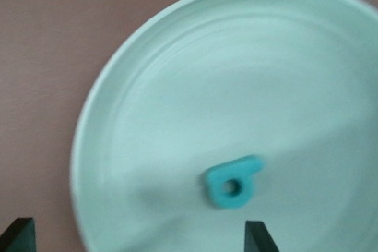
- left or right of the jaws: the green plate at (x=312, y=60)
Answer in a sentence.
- To reach the green plate at (x=312, y=60), the hand has to go right.
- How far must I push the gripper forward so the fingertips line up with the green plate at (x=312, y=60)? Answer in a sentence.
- Along where the gripper points, the separation between its tips and the green plate at (x=312, y=60) is 4.5 centimetres.
